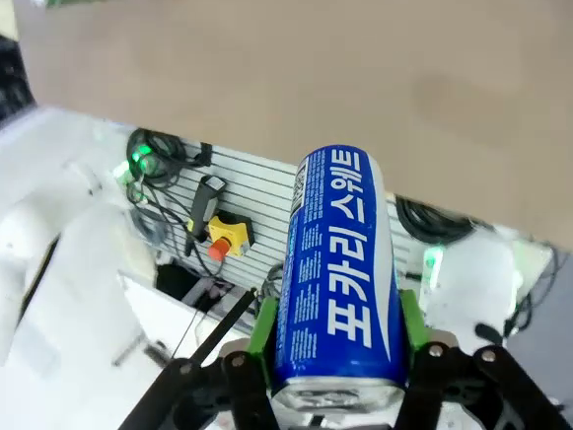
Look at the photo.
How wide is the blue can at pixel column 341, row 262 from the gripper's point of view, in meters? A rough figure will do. Approximately 0.04 m.
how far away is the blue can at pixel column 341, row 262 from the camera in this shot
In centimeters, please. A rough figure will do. 11 cm or so.
